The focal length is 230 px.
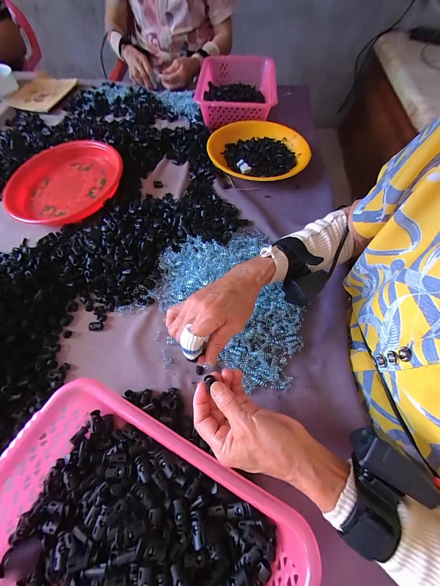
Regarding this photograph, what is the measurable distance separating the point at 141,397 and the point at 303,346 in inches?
10.00

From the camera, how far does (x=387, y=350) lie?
0.816ft

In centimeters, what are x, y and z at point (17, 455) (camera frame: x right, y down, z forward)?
(-20.9, 16.7, 23.2)

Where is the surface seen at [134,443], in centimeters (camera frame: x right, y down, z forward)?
(-10.4, 18.3, 27.3)

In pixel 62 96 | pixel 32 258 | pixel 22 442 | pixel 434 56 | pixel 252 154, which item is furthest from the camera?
pixel 434 56

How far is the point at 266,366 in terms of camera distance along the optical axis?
338 mm

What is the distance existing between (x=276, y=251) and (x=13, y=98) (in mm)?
1014

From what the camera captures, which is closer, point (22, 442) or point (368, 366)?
point (22, 442)

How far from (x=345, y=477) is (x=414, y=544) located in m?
0.06

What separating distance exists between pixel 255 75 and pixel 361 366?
93.6cm

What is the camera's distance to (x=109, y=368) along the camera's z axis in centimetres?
34.2

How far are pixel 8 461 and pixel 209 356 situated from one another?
22.7cm

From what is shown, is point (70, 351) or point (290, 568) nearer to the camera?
point (290, 568)

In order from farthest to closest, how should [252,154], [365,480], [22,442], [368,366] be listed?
[252,154], [368,366], [22,442], [365,480]

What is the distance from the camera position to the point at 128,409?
0.820 feet

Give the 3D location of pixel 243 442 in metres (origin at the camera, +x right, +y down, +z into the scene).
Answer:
(0.022, 0.139, 0.208)

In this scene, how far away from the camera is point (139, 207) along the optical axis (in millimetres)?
457

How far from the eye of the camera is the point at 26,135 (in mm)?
602

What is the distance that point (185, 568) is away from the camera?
0.702ft

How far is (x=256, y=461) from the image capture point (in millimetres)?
205

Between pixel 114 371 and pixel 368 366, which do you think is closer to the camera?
pixel 368 366

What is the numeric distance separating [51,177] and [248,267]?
56.1 cm

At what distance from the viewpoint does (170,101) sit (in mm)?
719
